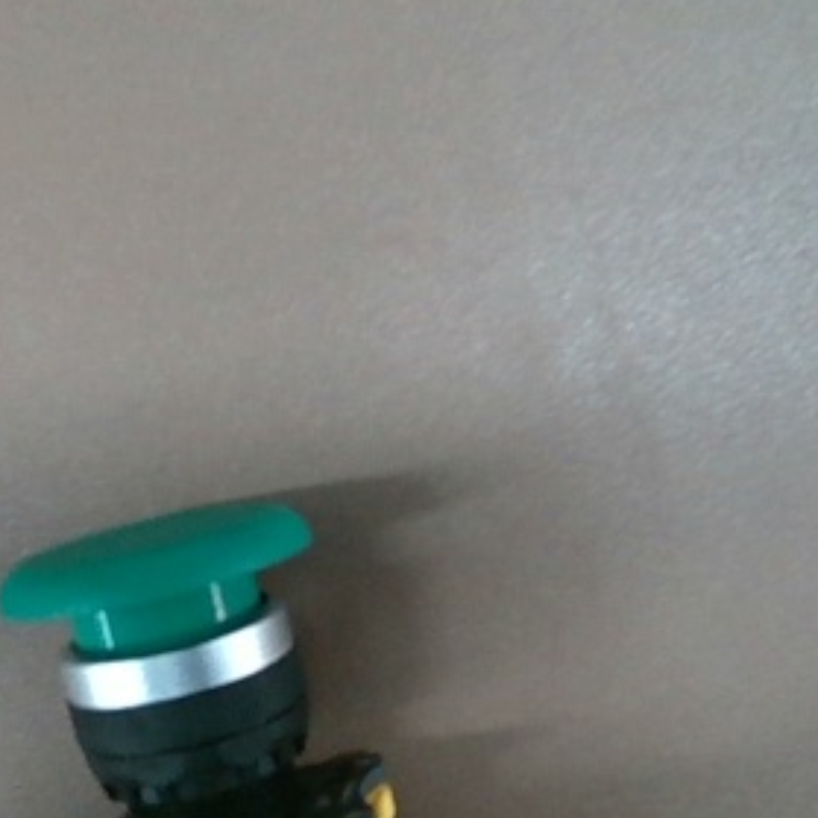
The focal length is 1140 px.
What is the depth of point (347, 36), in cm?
14.8
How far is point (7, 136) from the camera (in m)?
0.15
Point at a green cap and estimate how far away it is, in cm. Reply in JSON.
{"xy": [156, 573], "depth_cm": 13.1}
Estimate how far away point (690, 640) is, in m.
0.15
